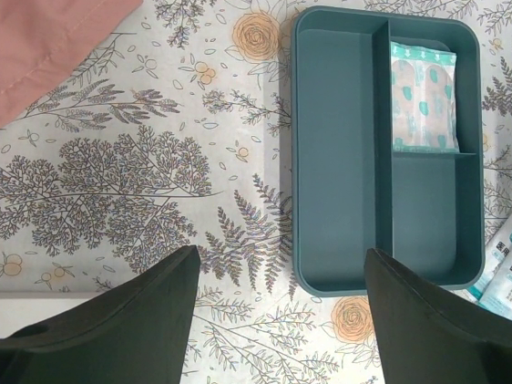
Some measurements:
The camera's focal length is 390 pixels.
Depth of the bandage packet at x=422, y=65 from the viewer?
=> The bandage packet at x=422, y=65 is at a depth of 0.331 meters.
